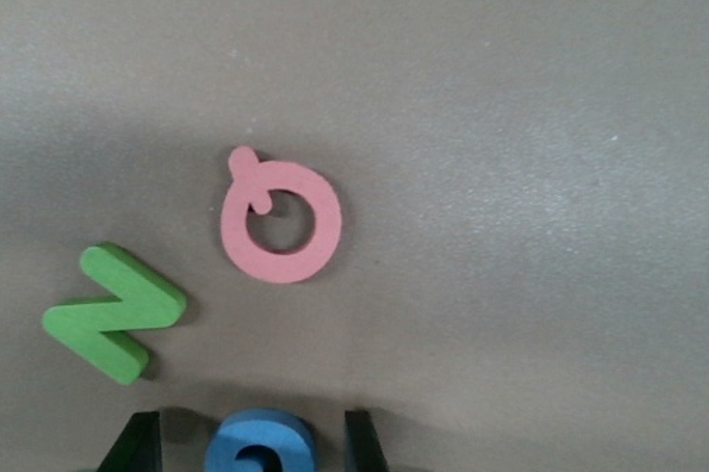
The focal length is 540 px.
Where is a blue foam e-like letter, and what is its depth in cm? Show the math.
Position in the image: (262, 454)
Edge pixels: (205, 467), (315, 467)
Span in the image = 315 − 205 = 110 px
Actual span ≈ 3.1 cm
Depth = focal length × actual span / span in the image = 540 × 3.1 / 110 = 15.2 cm
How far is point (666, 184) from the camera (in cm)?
14.6
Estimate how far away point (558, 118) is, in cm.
14.5
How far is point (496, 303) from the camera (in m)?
0.151
